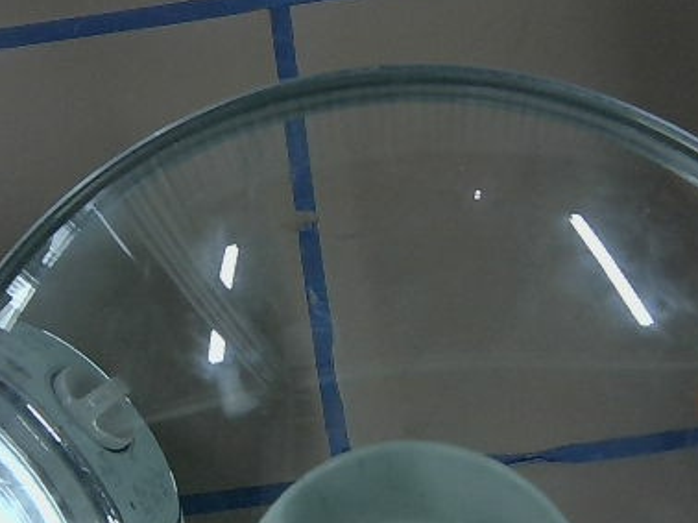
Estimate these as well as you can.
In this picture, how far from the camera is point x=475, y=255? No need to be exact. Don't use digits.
Thirty-eight centimetres.
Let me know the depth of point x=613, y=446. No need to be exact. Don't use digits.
Forty-one centimetres.
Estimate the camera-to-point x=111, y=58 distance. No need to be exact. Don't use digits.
Forty-two centimetres.
